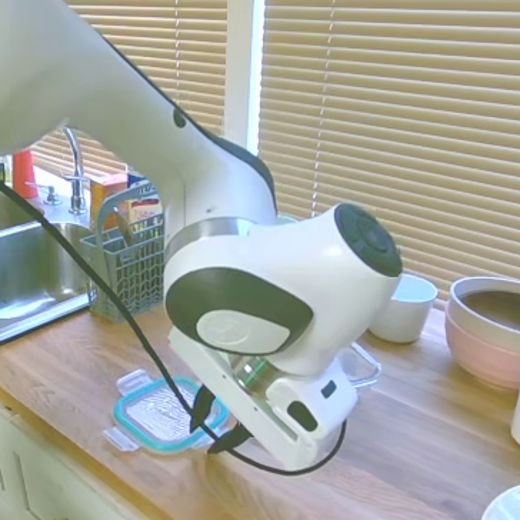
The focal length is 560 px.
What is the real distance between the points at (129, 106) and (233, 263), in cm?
13.4
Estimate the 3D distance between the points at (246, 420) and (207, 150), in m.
0.268
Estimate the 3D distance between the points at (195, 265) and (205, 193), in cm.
7.3
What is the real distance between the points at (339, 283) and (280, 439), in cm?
20.4
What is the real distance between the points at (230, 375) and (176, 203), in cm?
19.1
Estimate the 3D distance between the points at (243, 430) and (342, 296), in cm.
23.3
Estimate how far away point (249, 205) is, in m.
0.425
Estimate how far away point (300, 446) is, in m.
0.525
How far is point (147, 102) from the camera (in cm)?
39.8
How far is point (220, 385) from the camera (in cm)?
56.8
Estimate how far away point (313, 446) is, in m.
0.505
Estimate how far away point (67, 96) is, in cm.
30.3
